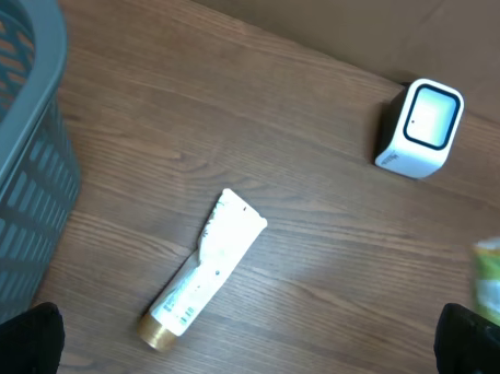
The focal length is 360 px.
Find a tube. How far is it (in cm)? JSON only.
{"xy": [235, 224], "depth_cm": 46.4}
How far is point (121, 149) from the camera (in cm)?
48.7
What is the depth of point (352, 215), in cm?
52.9
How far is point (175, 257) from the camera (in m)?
0.468
